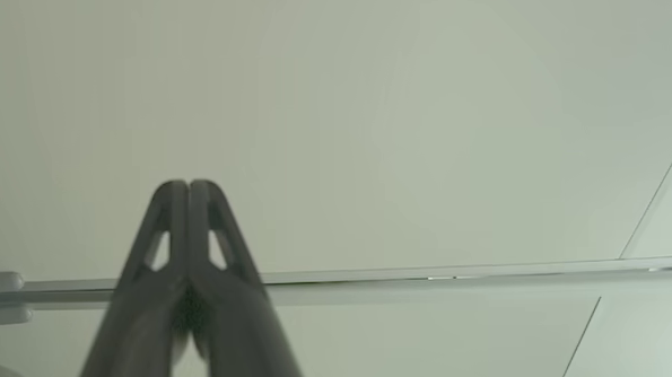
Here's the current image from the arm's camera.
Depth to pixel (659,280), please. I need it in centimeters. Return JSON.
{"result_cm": 105.6}
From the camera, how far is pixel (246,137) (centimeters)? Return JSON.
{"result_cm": 75.7}
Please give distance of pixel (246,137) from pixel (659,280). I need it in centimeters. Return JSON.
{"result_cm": 74.5}
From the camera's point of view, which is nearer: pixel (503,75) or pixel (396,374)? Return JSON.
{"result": "pixel (503,75)"}
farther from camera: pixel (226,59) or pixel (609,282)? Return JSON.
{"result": "pixel (609,282)"}
